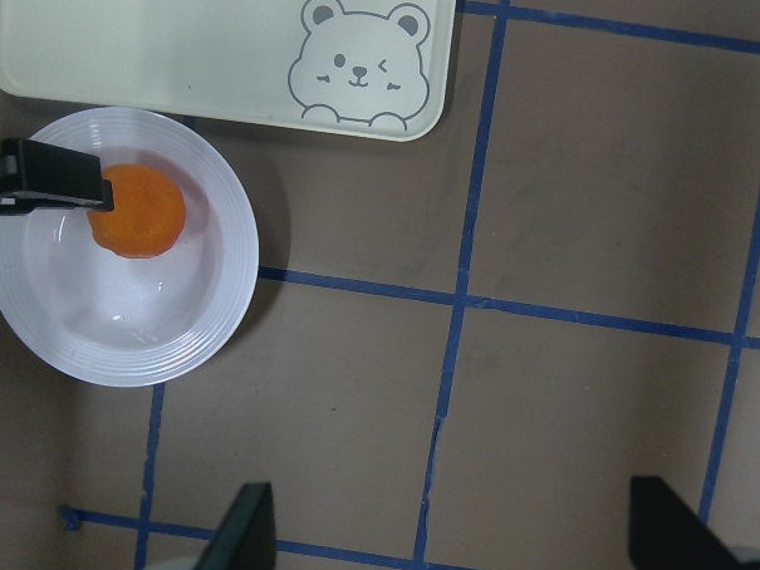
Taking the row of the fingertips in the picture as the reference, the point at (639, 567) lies below it.
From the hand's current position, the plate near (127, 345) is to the left.
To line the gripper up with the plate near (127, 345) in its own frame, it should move 24.4 cm left and 3.1 cm down.
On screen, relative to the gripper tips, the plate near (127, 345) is higher.
